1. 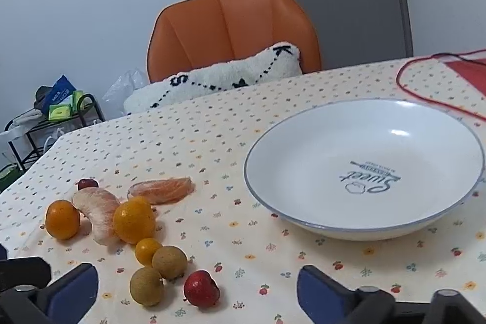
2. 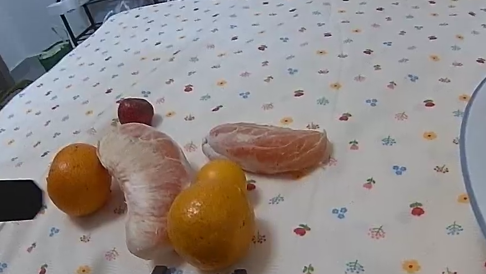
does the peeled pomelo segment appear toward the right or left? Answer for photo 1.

left

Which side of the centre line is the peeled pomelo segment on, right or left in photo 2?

left

